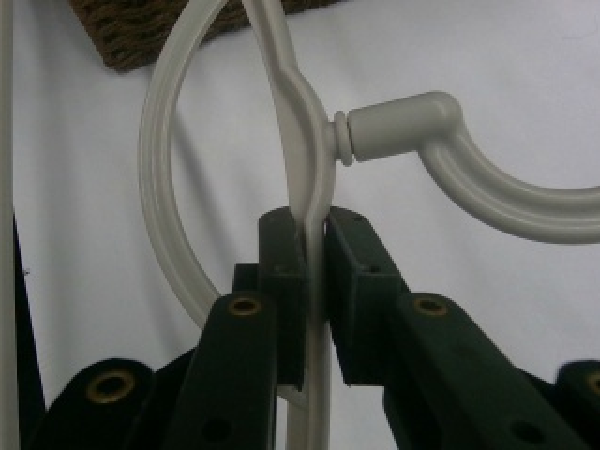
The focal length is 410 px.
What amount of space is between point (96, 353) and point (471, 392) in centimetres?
20.2

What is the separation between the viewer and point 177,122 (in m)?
0.250

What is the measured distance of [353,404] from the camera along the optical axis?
0.640 ft

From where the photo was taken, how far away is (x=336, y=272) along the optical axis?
0.082 meters

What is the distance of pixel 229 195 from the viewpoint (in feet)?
0.764

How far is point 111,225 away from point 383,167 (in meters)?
0.160

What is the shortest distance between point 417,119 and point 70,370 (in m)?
0.206

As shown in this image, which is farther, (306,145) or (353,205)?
(353,205)

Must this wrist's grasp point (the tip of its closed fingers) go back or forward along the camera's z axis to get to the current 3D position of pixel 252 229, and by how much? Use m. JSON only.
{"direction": "forward", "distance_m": 0.113}

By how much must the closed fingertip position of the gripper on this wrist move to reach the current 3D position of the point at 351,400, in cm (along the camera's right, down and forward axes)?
(2.4, 7.7, 8.3)

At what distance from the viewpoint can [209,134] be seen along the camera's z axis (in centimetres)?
24.8

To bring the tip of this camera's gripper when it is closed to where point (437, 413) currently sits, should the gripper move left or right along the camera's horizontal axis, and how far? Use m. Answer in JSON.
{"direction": "right", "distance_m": 0.017}

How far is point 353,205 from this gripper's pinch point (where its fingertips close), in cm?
12.3

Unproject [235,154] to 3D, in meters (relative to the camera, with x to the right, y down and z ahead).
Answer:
(-0.039, -0.042, 0.242)

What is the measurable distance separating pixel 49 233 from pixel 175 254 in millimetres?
176

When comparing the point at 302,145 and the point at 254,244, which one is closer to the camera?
the point at 302,145

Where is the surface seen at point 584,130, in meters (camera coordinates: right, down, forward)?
(0.165, -0.055, 0.248)

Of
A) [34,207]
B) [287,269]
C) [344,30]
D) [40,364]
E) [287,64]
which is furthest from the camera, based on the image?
[344,30]

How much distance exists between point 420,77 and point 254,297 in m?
0.236

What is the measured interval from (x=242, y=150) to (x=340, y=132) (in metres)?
0.165

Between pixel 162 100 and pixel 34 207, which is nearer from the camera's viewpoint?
pixel 162 100

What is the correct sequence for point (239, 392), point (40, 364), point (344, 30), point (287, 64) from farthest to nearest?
point (344, 30) → point (40, 364) → point (287, 64) → point (239, 392)

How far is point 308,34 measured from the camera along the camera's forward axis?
10.83 inches

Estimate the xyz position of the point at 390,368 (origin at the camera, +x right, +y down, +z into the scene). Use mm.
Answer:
(16, 25, 72)

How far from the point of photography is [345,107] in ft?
0.833

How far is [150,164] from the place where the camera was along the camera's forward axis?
94 mm

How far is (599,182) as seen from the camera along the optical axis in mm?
236
